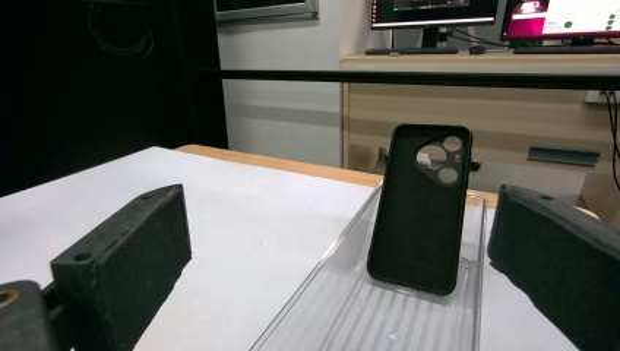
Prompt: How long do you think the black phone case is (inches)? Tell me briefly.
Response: around 6.3 in

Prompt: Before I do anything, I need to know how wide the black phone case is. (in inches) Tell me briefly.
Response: Around 3.1 in, I'd say.

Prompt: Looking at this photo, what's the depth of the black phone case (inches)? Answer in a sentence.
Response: That's 11.6 in.

